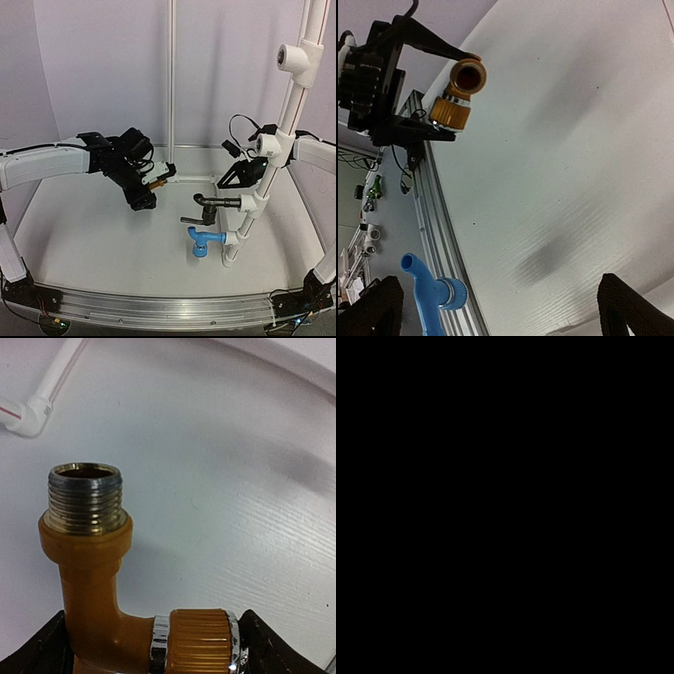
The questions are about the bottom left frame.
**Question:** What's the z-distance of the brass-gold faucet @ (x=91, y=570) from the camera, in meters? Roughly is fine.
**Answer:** 0.07 meters

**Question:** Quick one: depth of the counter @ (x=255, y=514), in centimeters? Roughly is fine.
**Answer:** 23 centimeters

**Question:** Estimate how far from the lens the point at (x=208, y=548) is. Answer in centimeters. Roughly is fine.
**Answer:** 24 centimeters

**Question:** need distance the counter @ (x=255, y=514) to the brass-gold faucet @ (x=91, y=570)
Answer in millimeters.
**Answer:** 200 millimeters

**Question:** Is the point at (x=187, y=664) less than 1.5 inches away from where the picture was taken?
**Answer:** No

